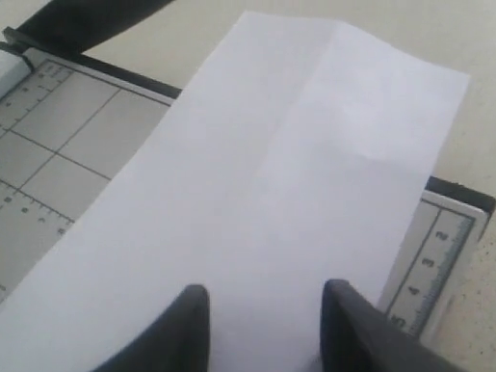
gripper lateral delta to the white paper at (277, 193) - 0.002 meters to the right
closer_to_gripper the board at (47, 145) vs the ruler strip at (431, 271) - the ruler strip
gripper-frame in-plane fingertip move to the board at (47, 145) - 0.090 meters to the left and 0.028 meters up
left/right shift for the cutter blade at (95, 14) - 0.068 meters to the left
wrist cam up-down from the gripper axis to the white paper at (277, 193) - 0.022 meters up
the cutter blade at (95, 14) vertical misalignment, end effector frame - 0.077 meters up
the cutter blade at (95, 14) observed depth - 0.185 meters
